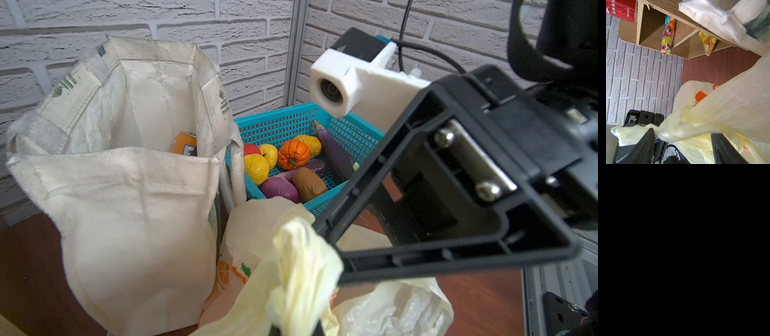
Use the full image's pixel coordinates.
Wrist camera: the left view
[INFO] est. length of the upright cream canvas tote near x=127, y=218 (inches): 12.2
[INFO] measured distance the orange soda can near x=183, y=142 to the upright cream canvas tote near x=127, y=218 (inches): 9.3
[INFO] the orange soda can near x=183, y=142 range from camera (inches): 16.8
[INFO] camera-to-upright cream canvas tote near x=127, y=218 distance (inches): 8.3
